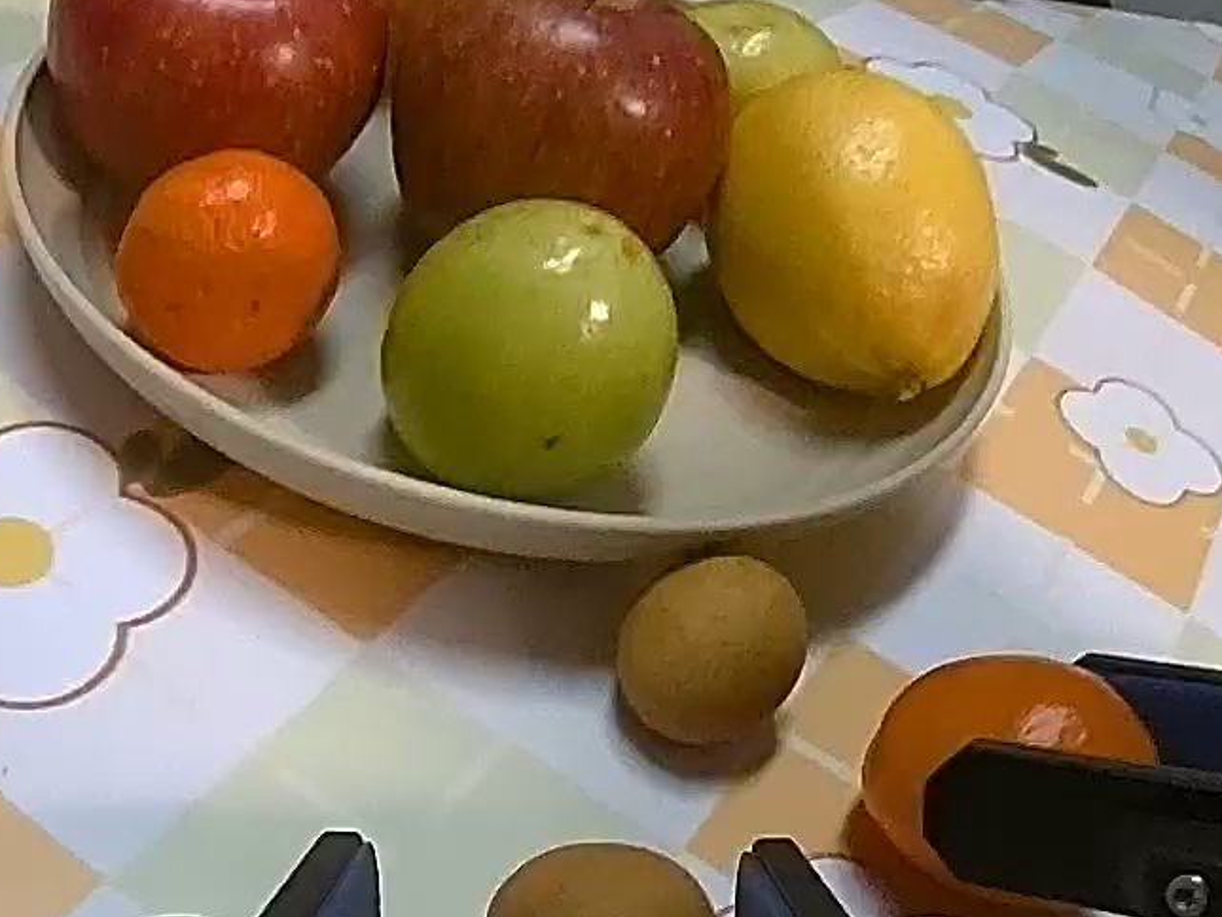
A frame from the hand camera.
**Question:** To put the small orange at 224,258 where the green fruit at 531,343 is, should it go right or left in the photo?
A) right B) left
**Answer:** A) right

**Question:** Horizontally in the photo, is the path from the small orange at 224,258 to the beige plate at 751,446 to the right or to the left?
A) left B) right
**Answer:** B) right

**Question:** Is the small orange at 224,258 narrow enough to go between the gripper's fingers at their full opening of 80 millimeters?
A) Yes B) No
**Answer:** A) Yes

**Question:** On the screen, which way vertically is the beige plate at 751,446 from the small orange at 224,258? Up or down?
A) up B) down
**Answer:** B) down

